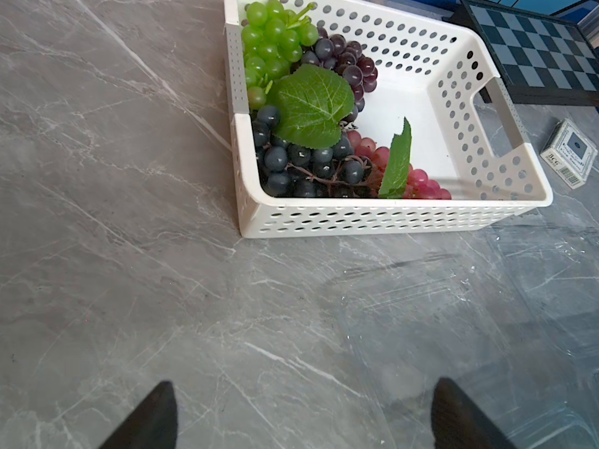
Query: To get the tool pointing straight at the white basket at pixel x=431, y=57, which way do I go and by how much? Reply in plain English.
Result: 0.150 m to the right and 0.032 m up, then it's aligned.
Query: Fingertips to the green leaf at pixel x=314, y=100, what's the distance? Reply in plain English.
Result: roughly 0.236 m
Query: Tell me the along-axis distance from the gripper's tips to the white basket at pixel x=431, y=57. Reply in plain English.
Result: The white basket at pixel x=431, y=57: 0.396 m.
